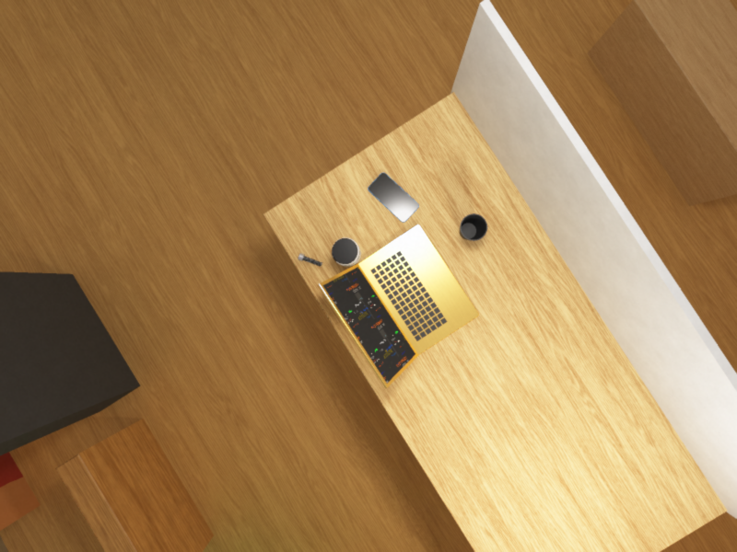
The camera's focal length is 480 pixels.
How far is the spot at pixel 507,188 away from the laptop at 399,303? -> ~0.49 m.
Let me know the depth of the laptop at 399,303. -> ~1.47 m.
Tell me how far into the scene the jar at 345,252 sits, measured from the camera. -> ~1.38 m.
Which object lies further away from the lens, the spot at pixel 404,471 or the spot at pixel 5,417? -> The spot at pixel 404,471.
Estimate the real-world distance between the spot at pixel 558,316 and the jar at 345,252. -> ~0.68 m.
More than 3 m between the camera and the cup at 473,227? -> No.
